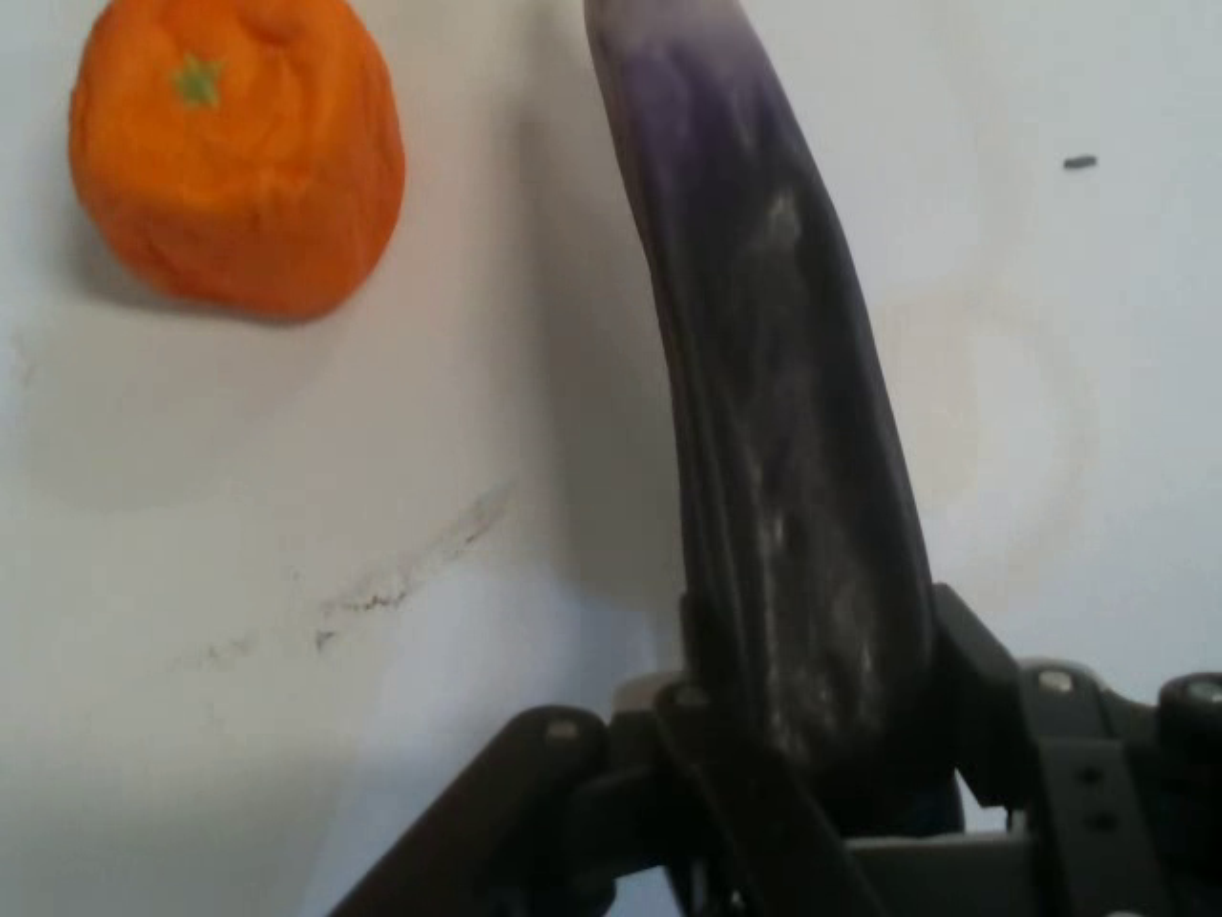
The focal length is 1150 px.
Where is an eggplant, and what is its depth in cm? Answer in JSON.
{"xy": [808, 625], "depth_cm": 16.2}
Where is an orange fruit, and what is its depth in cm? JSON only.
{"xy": [235, 144], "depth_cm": 20.0}
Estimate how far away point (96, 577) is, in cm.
23.1
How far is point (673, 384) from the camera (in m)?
0.18
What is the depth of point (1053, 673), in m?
0.14
